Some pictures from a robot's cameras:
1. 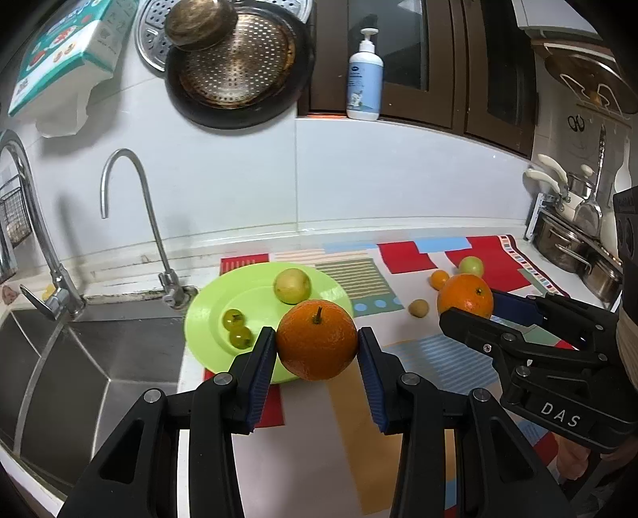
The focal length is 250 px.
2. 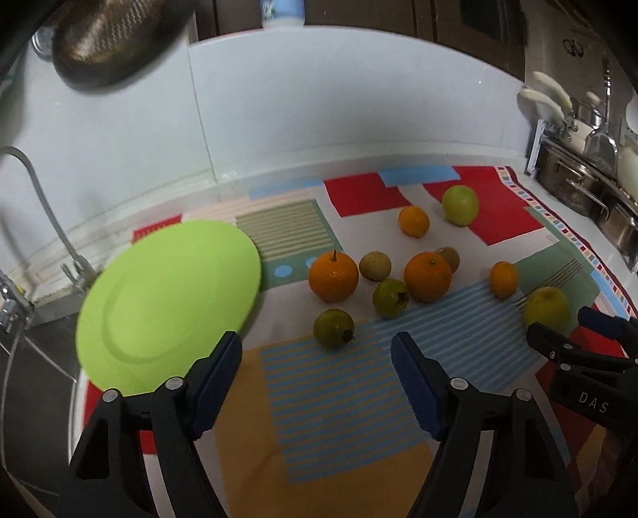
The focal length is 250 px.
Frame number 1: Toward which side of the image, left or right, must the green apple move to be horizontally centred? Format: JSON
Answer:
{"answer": "left"}
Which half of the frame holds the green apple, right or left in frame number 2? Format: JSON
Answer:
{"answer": "right"}
